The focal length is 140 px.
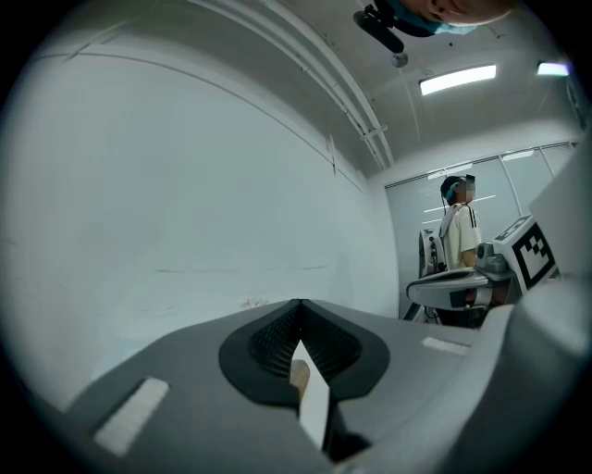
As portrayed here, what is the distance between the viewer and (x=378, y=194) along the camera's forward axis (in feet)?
6.89

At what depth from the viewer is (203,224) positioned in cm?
47.0

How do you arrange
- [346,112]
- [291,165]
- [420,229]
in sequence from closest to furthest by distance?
[291,165], [346,112], [420,229]

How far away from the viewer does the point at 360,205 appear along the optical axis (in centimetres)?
170.1

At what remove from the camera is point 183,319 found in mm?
363

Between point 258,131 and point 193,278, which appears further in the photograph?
point 258,131

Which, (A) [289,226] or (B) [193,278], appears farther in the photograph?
(A) [289,226]

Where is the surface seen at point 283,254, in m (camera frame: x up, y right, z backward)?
(-0.096, -0.070, -0.727)

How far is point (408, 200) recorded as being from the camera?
179.8 centimetres

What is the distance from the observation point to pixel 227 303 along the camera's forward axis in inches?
19.19

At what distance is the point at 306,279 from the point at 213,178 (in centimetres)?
71.8

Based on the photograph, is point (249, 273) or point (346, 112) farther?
point (346, 112)

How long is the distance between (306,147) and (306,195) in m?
0.46

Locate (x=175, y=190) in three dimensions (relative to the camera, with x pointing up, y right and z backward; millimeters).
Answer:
(167, -444, -402)

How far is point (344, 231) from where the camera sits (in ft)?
4.13

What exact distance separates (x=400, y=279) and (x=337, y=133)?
2.35 m

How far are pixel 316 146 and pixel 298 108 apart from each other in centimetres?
52.0

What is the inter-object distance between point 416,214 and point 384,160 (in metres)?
1.00

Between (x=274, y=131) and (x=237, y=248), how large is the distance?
2.586ft

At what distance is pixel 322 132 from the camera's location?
53.13 inches

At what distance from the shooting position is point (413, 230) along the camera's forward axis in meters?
1.75

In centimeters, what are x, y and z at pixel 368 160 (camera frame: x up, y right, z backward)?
(137.9, 131.2, -221.4)

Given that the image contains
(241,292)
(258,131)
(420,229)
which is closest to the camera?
(241,292)
